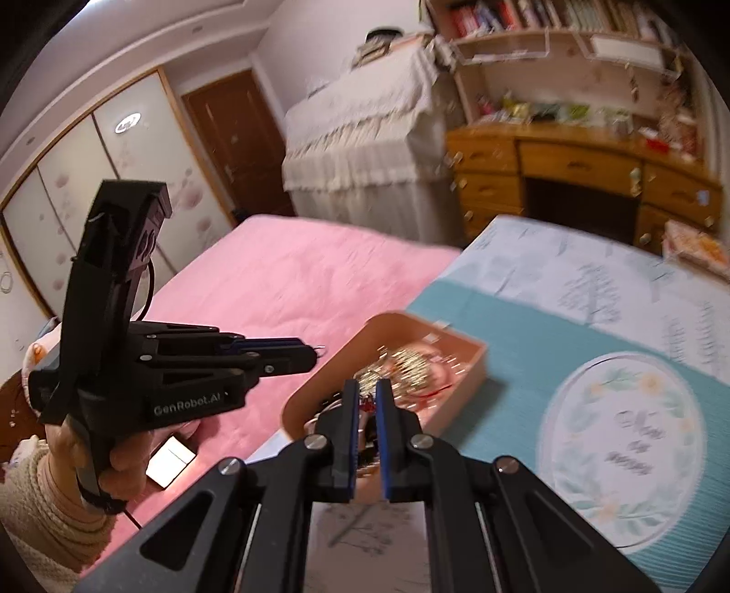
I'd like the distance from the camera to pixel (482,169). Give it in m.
Maybe 0.990 m.
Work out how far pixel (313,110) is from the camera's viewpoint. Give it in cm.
About 160.2 cm from the camera.
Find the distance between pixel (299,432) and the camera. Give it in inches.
The depth is 10.6 in.
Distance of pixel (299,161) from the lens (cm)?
Maybe 185.4 cm.
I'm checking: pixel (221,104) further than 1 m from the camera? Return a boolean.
True
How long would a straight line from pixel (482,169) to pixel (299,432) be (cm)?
About 117.4 cm, straight-line.
